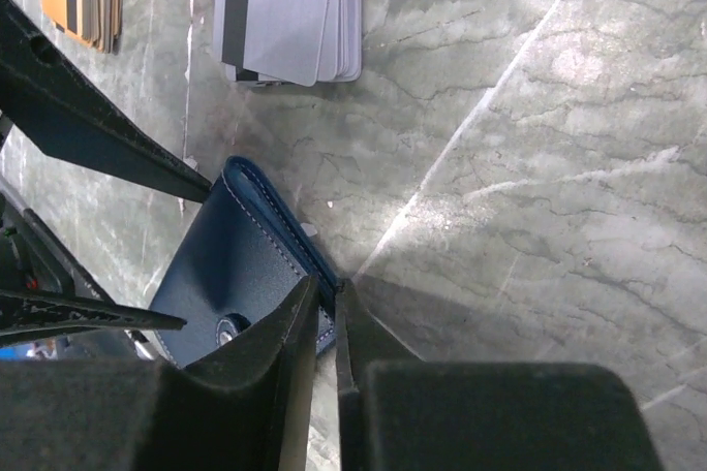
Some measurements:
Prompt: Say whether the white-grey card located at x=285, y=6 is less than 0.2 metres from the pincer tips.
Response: Yes.

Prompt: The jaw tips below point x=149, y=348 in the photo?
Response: No.

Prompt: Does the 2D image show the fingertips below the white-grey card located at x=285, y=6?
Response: Yes.

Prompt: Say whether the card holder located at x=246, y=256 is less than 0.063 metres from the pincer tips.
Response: Yes.

